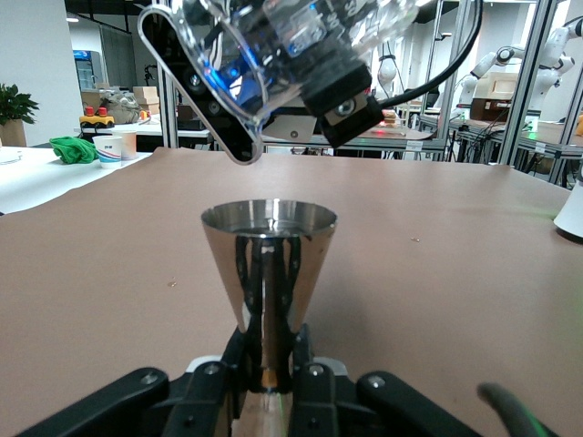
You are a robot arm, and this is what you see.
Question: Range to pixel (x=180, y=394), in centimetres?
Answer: 11.0 cm.

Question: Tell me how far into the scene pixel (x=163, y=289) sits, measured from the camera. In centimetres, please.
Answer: 40.2 cm.

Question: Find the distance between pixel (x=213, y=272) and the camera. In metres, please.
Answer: 0.443 m.

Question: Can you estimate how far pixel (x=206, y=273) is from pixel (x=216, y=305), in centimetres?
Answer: 7.2 cm.

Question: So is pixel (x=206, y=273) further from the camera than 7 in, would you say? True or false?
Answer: True.

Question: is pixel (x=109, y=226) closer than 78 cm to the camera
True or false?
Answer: True.

